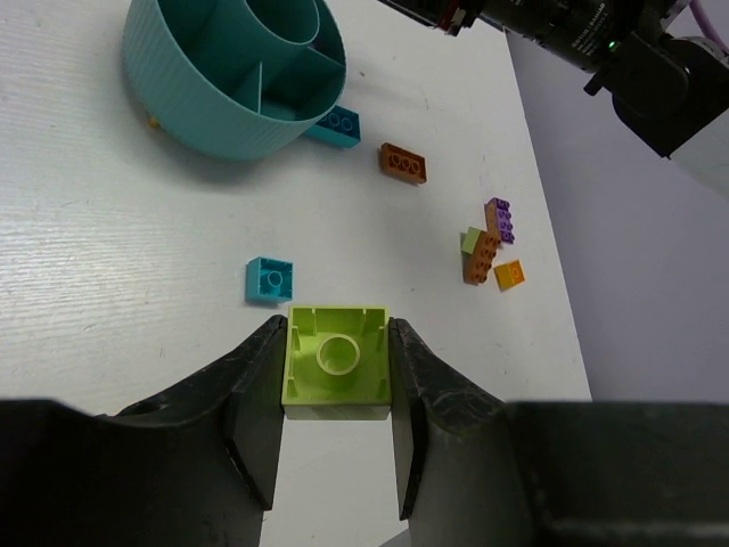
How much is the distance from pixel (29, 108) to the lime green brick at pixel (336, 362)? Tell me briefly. My estimate is 28.9 centimetres.
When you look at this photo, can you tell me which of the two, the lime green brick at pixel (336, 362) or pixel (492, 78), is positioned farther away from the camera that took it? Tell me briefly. pixel (492, 78)
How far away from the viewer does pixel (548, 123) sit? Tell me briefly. About 79.9 centimetres from the camera.
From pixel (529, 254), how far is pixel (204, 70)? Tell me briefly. Roughly 52.9 centimetres.
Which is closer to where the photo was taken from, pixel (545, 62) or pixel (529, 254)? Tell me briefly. The closer one is pixel (529, 254).
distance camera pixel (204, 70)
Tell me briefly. Its depth is about 32.4 centimetres.
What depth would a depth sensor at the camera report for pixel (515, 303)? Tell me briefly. It's about 62.6 centimetres away.
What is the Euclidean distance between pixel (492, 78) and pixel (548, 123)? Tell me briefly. They're about 15.3 centimetres apart.
